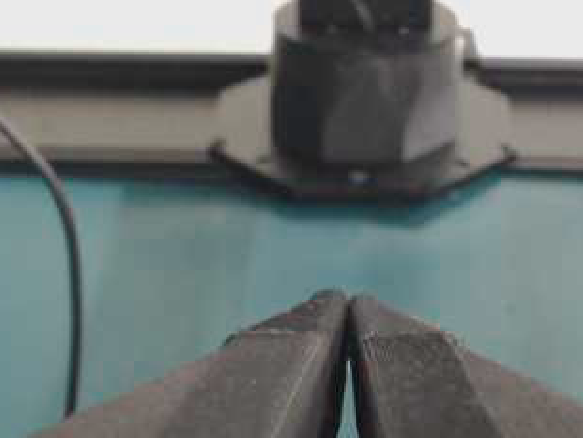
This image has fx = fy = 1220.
<question>In terms of distance to the camera, which is greater: the spot at pixel column 566, row 341 or the spot at pixel column 94, row 190?</question>
<answer>The spot at pixel column 94, row 190 is the more distant one.</answer>
<question>Straight-line distance, the spot at pixel column 94, row 190 to the spot at pixel column 236, row 272?</question>
<answer>The distance is about 0.125 m.</answer>
<question>What distance is the spot at pixel column 302, row 266 from the camera at?</question>
<answer>Close to 0.630 m.</answer>
<question>Quick one: depth of the spot at pixel column 236, row 272?</question>
<answer>Looks like 0.630 m.</answer>
